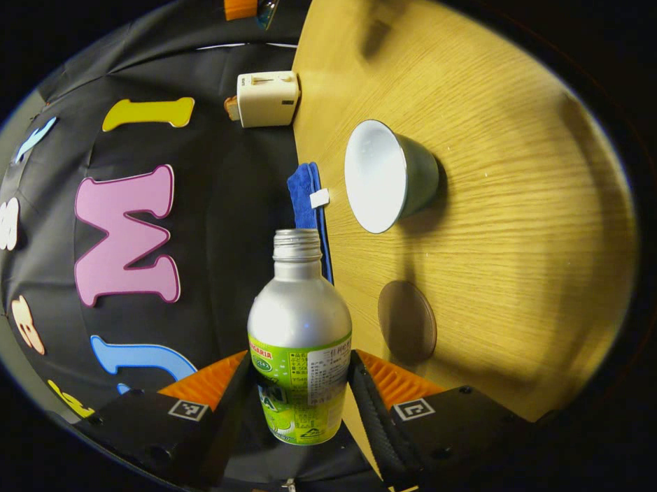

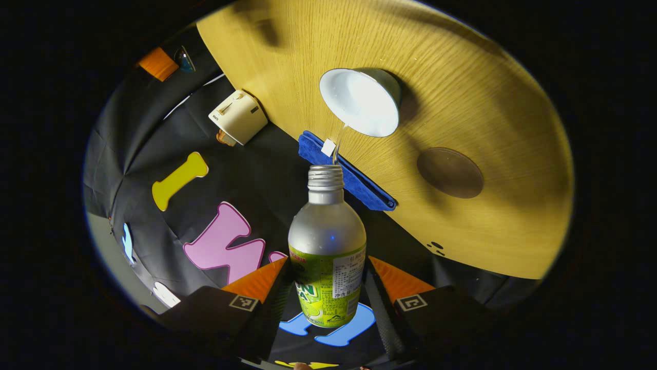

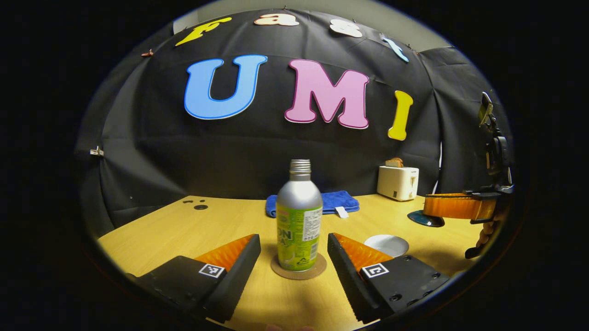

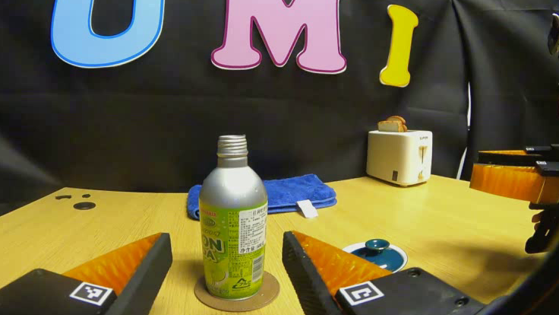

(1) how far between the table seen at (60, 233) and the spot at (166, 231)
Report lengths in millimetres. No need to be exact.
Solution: 200
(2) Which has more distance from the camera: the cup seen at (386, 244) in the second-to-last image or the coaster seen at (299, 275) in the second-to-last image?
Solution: cup
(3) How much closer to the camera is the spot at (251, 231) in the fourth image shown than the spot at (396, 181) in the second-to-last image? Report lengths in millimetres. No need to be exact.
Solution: 319
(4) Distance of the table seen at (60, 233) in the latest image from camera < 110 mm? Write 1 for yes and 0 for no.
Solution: 0
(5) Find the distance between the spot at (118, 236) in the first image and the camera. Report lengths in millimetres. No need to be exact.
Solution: 310
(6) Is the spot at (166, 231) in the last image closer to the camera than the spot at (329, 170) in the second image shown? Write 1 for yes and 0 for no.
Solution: 0
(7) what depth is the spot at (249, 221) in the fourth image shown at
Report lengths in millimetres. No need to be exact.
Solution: 202
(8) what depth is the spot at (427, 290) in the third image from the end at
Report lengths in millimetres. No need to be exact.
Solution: 72
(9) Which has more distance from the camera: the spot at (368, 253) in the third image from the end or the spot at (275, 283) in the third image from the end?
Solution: spot at (368, 253) in the third image from the end
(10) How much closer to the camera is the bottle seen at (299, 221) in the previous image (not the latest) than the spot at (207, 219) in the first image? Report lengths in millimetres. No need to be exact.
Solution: 228
